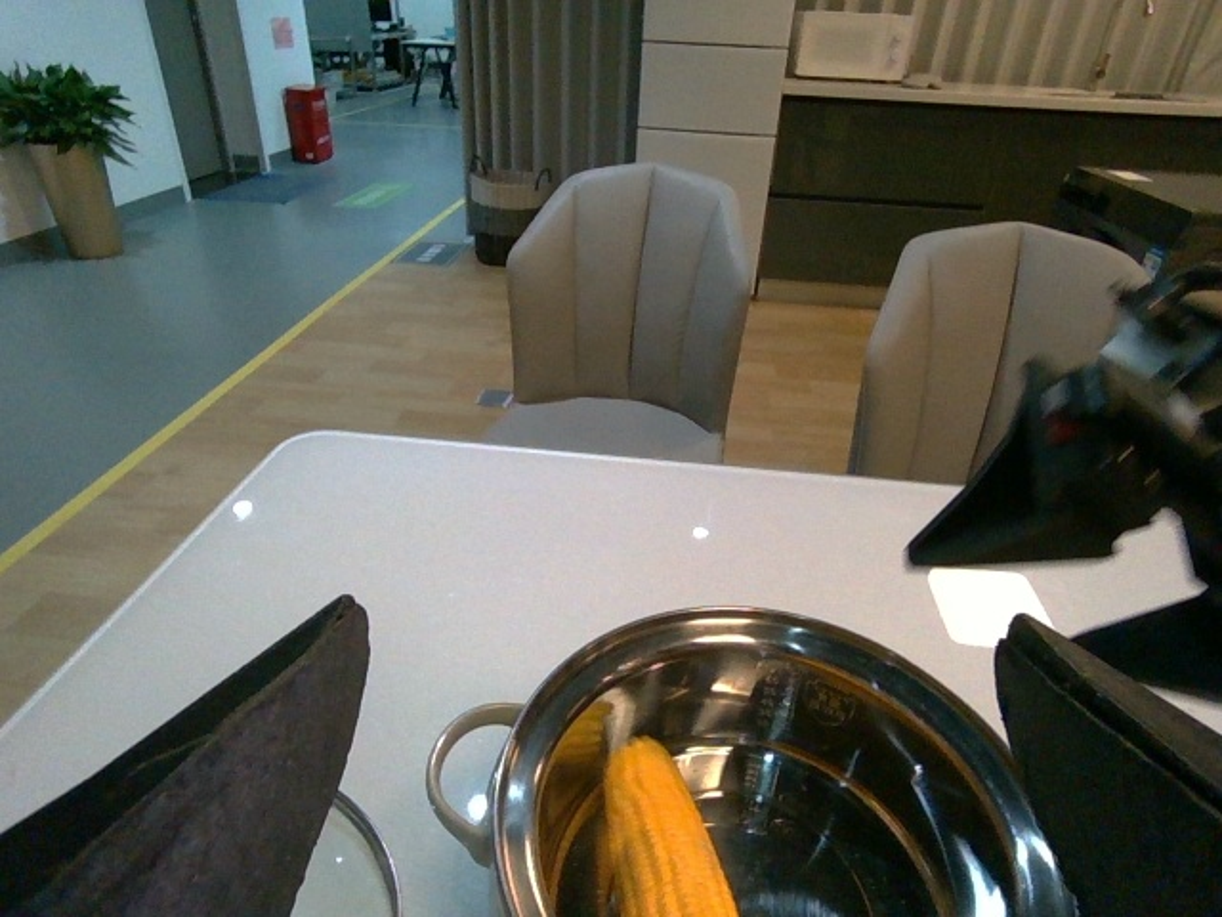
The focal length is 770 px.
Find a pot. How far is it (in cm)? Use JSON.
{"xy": [854, 791], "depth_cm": 40.6}
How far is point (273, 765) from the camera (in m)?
0.077
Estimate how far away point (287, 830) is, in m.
0.081
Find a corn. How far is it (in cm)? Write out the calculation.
Position in the image: (659, 845)
Edge pixels: (607, 842), (701, 824)
Size in the image = √((701 − 607)² + (842 − 824)²) = 96 px
Actual size ≈ 4.3 cm
Depth = focal length × actual size / size in the image = 770 × 4.3 / 96 = 34.5 cm
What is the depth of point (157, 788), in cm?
6.5
